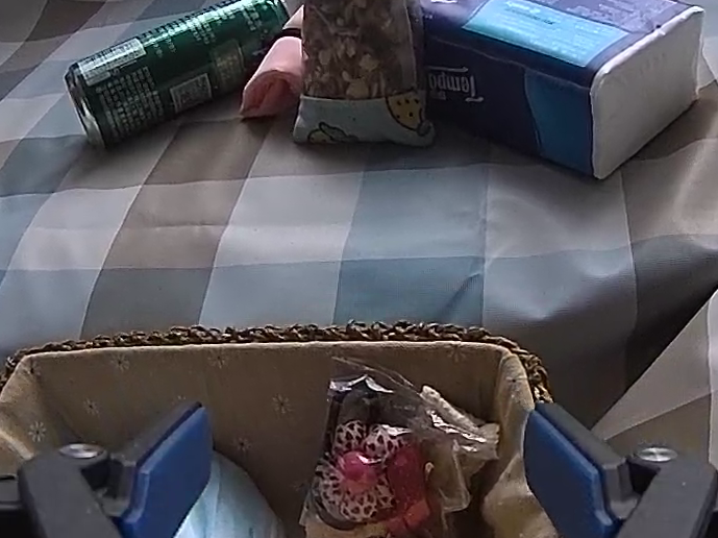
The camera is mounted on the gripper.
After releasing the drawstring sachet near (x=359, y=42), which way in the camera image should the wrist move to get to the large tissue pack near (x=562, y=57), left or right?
Right.
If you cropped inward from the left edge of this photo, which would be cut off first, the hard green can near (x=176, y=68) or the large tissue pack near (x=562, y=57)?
The hard green can.
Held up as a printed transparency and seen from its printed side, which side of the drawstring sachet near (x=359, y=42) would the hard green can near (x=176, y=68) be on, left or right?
Left.
